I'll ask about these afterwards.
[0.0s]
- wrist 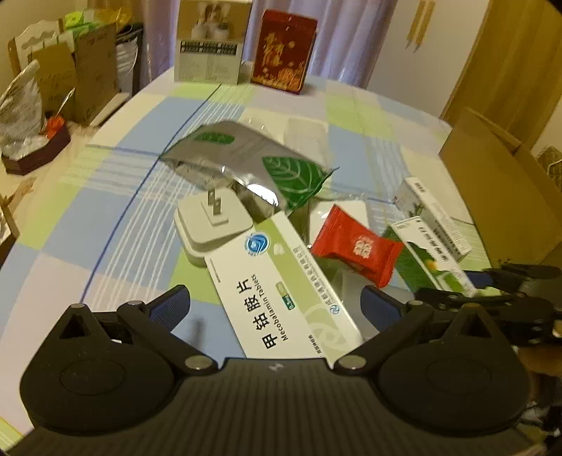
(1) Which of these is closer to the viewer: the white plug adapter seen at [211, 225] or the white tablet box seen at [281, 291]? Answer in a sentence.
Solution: Weighing the white plug adapter seen at [211, 225] against the white tablet box seen at [281, 291] for camera distance, the nearer is the white tablet box.
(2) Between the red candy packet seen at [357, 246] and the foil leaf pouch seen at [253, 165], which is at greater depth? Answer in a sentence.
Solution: Comparing how far the red candy packet seen at [357, 246] and the foil leaf pouch seen at [253, 165] are from the camera, the farther is the foil leaf pouch.
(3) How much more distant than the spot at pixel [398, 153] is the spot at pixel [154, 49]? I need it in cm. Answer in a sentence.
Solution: Taking the spot at pixel [398, 153] as the reference, the spot at pixel [154, 49] is farther away by 73.4 cm.
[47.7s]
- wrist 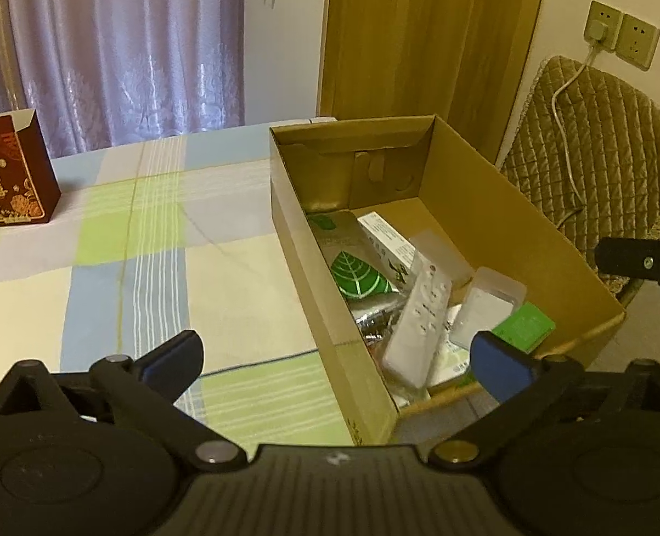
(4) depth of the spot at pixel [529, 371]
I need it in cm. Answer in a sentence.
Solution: The spot at pixel [529, 371] appears at a camera distance of 9.6 cm.
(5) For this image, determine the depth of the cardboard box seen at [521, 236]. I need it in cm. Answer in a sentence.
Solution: From where the picture was taken, the cardboard box seen at [521, 236] is about 37.3 cm away.
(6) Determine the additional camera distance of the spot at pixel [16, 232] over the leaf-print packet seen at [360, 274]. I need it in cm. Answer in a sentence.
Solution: The depth of the spot at pixel [16, 232] exceeds that of the leaf-print packet seen at [360, 274] by 6.6 cm.
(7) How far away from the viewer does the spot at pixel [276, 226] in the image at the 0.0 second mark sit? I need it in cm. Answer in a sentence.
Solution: The distance from the camera to the spot at pixel [276, 226] in the image at the 0.0 second mark comes out to 19.2 cm.
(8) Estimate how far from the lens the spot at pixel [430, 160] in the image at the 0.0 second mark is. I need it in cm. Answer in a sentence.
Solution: The spot at pixel [430, 160] in the image at the 0.0 second mark is at a depth of 43.6 cm.
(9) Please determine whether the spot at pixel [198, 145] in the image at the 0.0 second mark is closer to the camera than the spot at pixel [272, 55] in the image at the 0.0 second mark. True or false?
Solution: true
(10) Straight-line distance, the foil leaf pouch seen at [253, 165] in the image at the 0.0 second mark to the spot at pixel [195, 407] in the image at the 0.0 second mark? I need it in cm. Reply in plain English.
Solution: Straight-line distance, the foil leaf pouch seen at [253, 165] in the image at the 0.0 second mark to the spot at pixel [195, 407] in the image at the 0.0 second mark: 22.0 cm.
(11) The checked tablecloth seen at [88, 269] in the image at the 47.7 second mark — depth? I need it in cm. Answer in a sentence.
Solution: Along the camera's viewing axis, the checked tablecloth seen at [88, 269] in the image at the 47.7 second mark is 42.3 cm out.
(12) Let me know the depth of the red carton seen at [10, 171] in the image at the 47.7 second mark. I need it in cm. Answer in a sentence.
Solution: The red carton seen at [10, 171] in the image at the 47.7 second mark lies at roughly 39.5 cm from the camera.
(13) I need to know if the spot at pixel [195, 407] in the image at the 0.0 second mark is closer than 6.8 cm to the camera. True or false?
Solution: true
